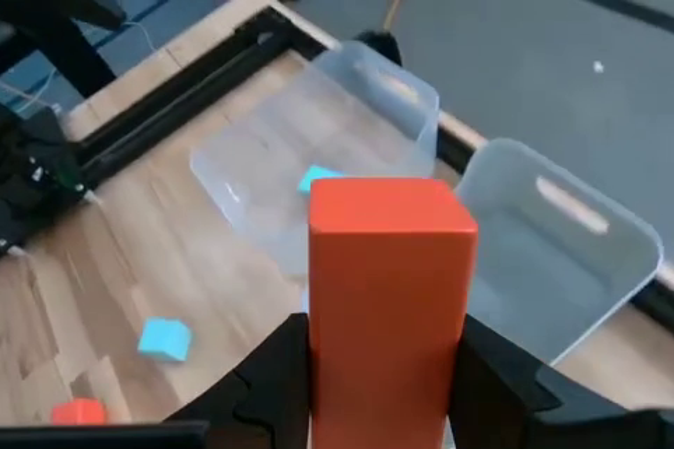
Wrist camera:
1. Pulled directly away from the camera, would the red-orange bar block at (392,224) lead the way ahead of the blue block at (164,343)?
no
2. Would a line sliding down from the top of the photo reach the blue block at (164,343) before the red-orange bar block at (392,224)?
no
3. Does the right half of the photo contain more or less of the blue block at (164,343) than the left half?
less
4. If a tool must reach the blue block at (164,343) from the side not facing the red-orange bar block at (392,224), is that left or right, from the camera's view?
left
